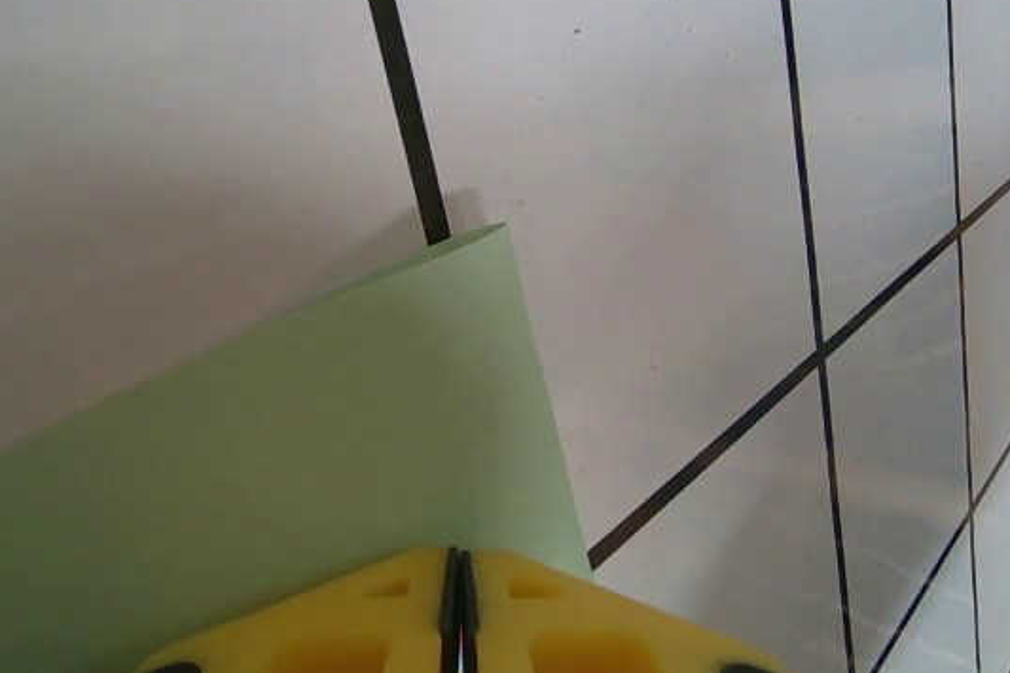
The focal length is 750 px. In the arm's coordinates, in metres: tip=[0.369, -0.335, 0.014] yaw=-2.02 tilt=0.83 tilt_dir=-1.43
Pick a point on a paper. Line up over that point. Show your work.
Paper: at (264, 438)
Spot straight below the gripper: (437, 572)
Offset right in the image ≈ -0.026 m
Offset up in the image ≈ 0.022 m
Image right, in the arm's axes = (cos(yaw), sin(yaw)) = (cos(-2.02), sin(-2.02)) = (-0.434, -0.901)
Image up, in the arm's axes = (-sin(yaw), cos(yaw)) = (0.901, -0.434)
Move = offset right * image right + offset up * image up = -0.026 * (-0.434, -0.901) + 0.022 * (0.901, -0.434) = (0.031, 0.014) m
Goal = tip + move = (0.369, -0.335) + (0.031, 0.014) = (0.400, -0.321) m
Length of the move = sqrt(0.031^2 + 0.014^2) = 0.034 m
Already lined up (within 0.02 m)? 0.034 >= 0.02, so no
